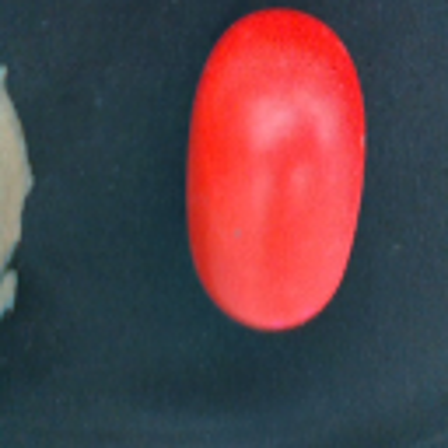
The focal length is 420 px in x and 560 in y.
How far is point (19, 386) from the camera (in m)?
0.175
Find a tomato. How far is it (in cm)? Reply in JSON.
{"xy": [274, 166], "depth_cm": 10.3}
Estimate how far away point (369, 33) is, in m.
0.125
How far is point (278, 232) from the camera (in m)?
0.106
